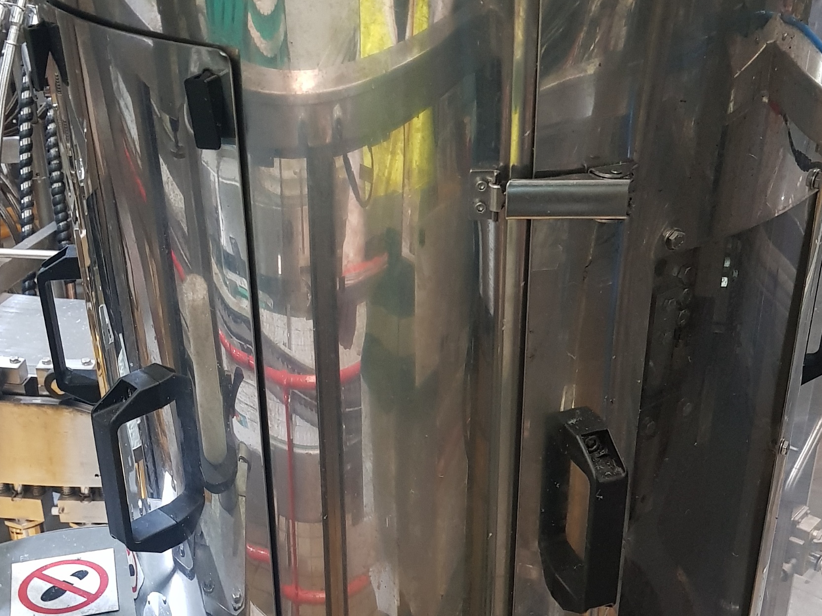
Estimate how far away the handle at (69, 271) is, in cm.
99.9
